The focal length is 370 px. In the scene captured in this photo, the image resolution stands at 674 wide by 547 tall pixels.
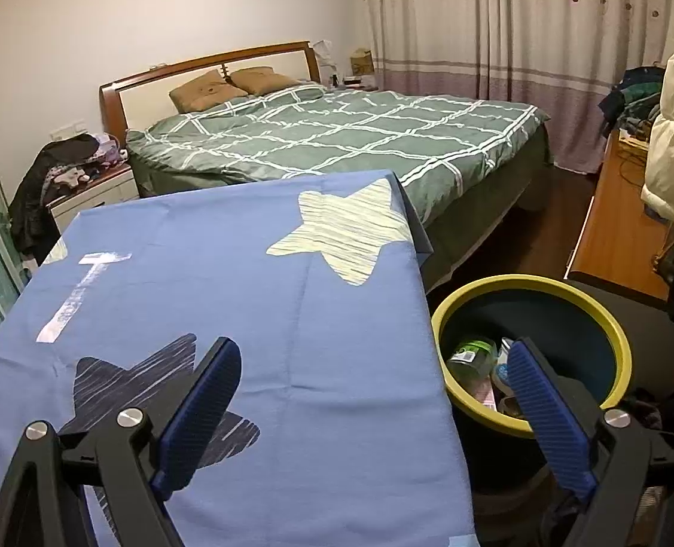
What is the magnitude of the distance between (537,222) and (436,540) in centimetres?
215.8

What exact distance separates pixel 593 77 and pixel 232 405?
3038 mm

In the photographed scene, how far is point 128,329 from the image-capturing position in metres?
0.360

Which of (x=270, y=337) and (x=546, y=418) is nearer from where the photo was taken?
(x=546, y=418)

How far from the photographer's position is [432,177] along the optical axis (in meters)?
1.028

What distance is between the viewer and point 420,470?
21.5cm

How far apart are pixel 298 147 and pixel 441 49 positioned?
219.6cm

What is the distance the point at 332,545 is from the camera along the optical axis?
0.586 ft

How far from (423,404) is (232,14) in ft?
10.126

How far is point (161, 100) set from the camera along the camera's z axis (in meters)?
2.172

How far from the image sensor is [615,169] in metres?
1.029

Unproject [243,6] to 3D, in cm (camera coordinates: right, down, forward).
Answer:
(-81.7, -211.8, 232.6)

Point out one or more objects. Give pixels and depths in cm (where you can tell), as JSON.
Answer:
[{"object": "clear plastic bottle", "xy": [471, 357]}, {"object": "wooden desk", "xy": [615, 229], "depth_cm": 71.3}]

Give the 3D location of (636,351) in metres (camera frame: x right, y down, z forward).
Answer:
(0.616, 0.180, 0.568)

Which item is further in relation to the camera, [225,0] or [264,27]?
[264,27]

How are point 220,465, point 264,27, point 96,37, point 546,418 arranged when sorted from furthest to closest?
1. point 264,27
2. point 96,37
3. point 220,465
4. point 546,418

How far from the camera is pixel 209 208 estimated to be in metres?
0.568

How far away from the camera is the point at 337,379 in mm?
289
